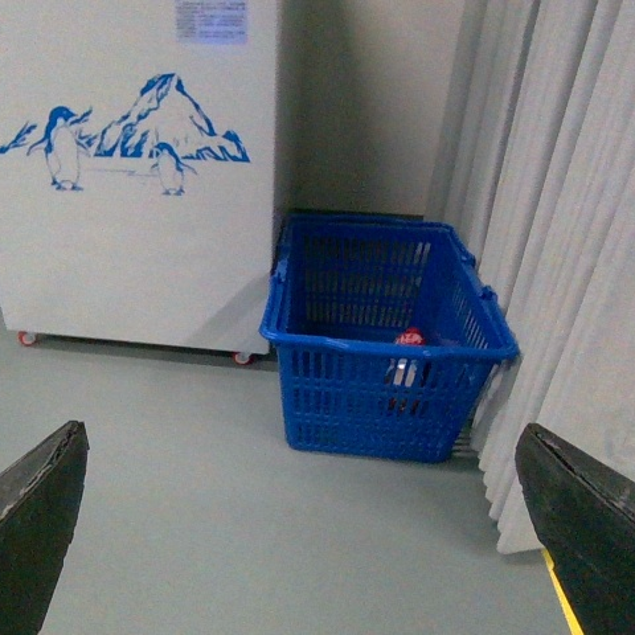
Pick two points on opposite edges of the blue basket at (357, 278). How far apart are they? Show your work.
Real span ~ 32.8 cm
Edge pixels: (262, 325), (518, 349)
Span in the image = sqrt((518 - 262)**2 + (349 - 325)**2) = 257 px
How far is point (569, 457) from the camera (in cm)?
8.7
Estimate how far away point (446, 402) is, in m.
0.76
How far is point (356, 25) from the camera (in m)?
0.97
